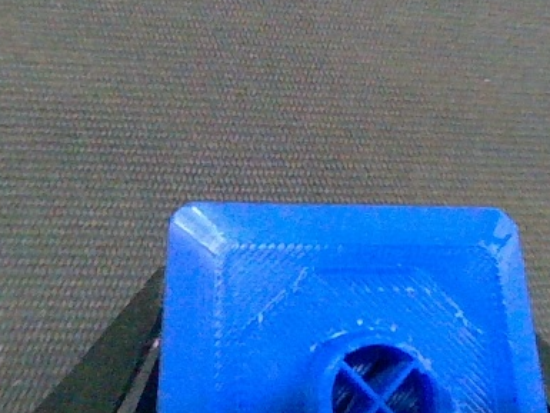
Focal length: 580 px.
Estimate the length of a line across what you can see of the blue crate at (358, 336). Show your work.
Actual size ≈ 4.8 cm
Edge pixels: (163, 336), (533, 336)
Size in the image = 533 - 163 = 370 px
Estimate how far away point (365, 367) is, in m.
0.066
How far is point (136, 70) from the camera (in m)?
0.162
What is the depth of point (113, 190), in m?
0.145
